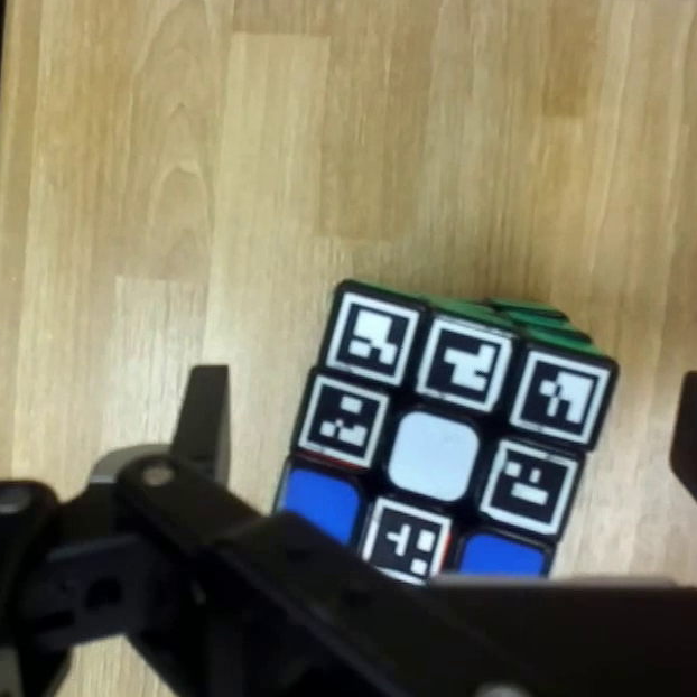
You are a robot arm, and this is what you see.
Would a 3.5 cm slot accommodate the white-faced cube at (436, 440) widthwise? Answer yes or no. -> Yes.
